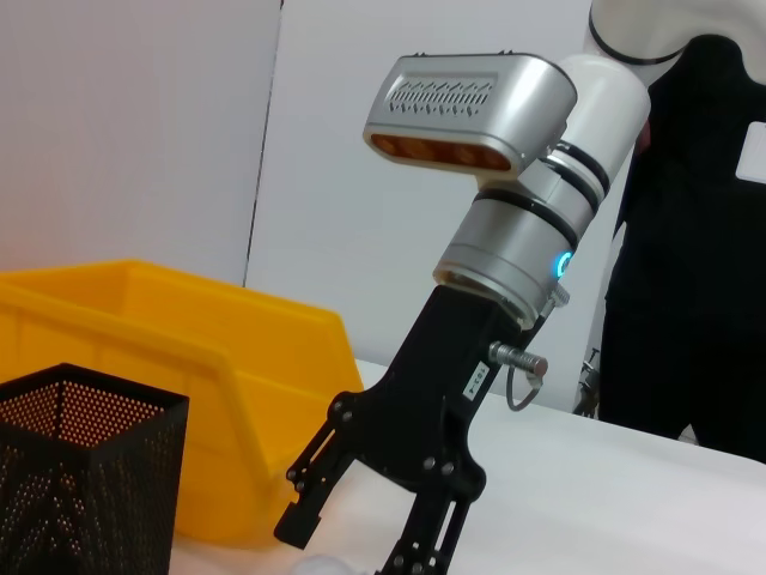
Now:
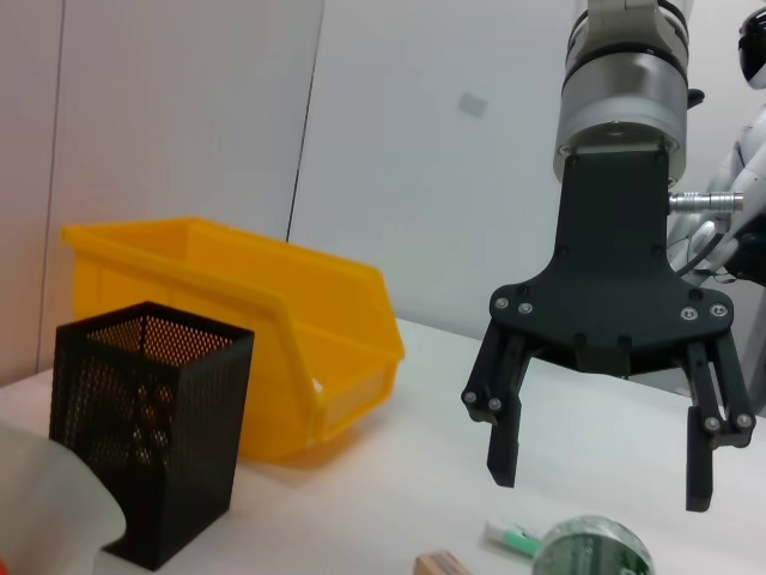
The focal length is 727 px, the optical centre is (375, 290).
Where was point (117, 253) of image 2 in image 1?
[38, 304]
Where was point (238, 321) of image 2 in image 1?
[173, 383]
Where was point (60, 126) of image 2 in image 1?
out of view
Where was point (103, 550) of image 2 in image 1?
out of view
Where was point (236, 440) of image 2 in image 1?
[169, 525]
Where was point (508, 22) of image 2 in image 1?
[472, 48]
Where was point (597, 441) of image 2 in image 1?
[582, 495]
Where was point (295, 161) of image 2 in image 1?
[252, 194]
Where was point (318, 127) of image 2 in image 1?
[276, 159]
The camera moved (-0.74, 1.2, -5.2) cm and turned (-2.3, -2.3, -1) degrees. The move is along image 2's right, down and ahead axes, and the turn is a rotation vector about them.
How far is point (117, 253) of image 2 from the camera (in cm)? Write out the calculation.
Same point in image 1: (38, 304)
Lens distortion: small
With the camera's turn undone = (38, 304) rotated by (2.3, 2.3, 1) degrees = (73, 269)
Shift in x = 73 − 117 = -44 px
Pixels from centre = 73 − 375 = -302 px
Depth = (focal length × move right − pixels from centre × move ahead) ÷ shift = (727 × (-0.74) − (-302) × (-5.2)) ÷ (-44) = (-537.98 − 1570.4) ÷ (-44) = -2108.38 ÷ (-44) = 47.9 cm
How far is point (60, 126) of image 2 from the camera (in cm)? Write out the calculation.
Same point in image 1: out of view, so can't triangulate
Estimated depth ≈ 52.5 cm
